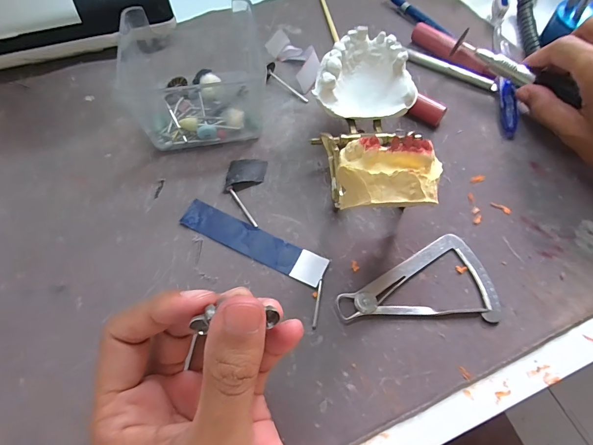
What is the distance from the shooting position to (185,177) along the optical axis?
10.58 inches

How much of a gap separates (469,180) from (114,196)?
0.854 feet

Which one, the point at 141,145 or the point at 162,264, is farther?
the point at 141,145

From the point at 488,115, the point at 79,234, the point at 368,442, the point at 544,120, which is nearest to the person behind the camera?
the point at 368,442

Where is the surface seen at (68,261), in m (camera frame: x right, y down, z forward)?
(-0.147, 0.025, 0.235)

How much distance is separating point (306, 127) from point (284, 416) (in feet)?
0.690

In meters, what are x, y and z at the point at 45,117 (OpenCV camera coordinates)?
(-0.204, -0.085, 0.295)

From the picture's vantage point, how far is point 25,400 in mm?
193

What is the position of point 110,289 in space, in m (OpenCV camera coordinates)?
(-0.116, 0.042, 0.226)

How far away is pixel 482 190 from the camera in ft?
0.881

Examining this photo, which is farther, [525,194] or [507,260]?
[525,194]

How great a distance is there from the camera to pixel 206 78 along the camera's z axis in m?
0.294

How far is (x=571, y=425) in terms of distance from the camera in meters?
0.865

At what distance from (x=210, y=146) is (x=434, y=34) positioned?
233 mm

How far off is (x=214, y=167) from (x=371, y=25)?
231 mm

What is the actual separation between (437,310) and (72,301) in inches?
8.76

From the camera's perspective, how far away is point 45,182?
26.6 cm

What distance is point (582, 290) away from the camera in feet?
0.753

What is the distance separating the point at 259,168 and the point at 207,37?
0.522ft

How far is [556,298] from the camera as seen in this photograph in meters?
0.227

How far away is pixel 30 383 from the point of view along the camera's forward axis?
19.8 centimetres

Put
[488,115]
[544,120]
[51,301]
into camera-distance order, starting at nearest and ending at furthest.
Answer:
[51,301], [544,120], [488,115]

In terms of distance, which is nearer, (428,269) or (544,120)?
(428,269)
